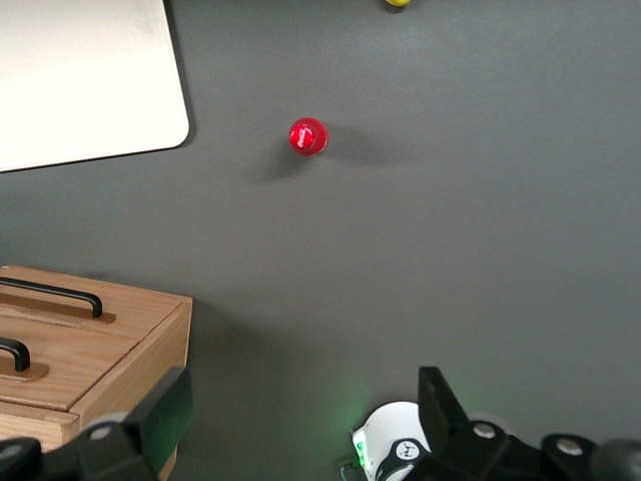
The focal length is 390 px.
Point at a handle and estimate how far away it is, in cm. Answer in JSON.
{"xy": [14, 346], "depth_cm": 43.1}
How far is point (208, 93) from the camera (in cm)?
61.7
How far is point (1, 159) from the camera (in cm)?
64.1
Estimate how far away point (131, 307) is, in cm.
62.5
